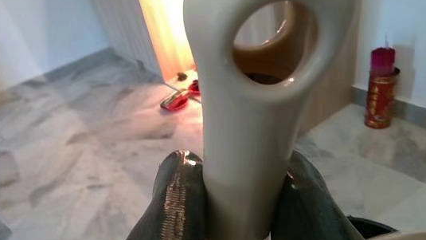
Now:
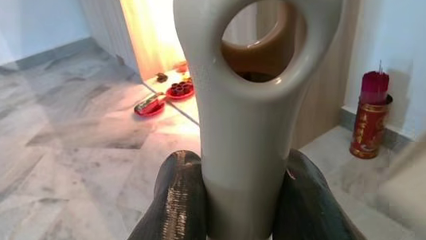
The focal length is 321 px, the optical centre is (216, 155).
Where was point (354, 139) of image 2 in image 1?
[368, 111]
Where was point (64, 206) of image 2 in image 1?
[110, 190]
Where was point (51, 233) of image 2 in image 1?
[102, 212]
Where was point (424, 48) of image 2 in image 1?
[425, 21]
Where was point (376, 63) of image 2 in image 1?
[382, 39]
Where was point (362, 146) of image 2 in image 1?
[376, 117]
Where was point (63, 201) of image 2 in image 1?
[108, 186]
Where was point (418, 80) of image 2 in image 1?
[421, 51]
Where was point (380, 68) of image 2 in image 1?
[386, 44]
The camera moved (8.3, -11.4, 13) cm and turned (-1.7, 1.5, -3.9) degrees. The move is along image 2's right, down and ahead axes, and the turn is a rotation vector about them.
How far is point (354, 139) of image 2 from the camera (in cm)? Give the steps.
In image 1: (368, 111)
Lens distortion: small
With the camera's turn undone = (368, 111) rotated by (1.7, -1.5, 3.9) degrees = (361, 112)
Disparity in y = 112 - 139 = -27 px
Pixels from centre = 112 - 155 = -43 px
Depth = (focal length * move down - pixels from centre * move ahead) / disparity = (321 * (-11.4) - (-43) * 13) / (-27) = (-3659.4 - (-559)) / (-27) = -3100.4 / (-27) = 114.8 cm
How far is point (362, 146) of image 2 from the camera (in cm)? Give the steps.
In image 1: (376, 117)
Lens distortion: small
With the camera's turn undone = (376, 117) rotated by (1.7, -1.5, 3.9) degrees = (369, 118)
Disparity in y = 118 - 146 = -28 px
Pixels from centre = 118 - 155 = -37 px
Depth = (focal length * move down - pixels from centre * move ahead) / disparity = (321 * (-11.4) - (-37) * 13) / (-28) = (-3659.4 - (-481)) / (-28) = -3178.4 / (-28) = 113.5 cm
